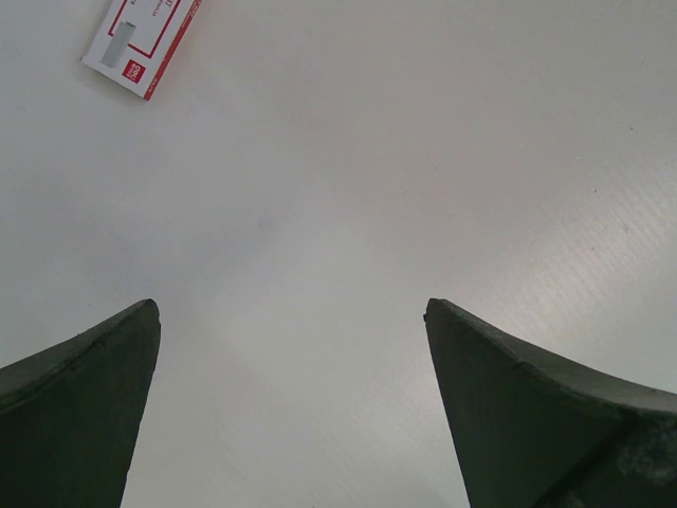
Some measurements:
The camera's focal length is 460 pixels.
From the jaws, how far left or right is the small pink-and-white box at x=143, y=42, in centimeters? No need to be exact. left 8 cm
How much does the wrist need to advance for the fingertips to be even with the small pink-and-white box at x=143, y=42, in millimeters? approximately 165 mm
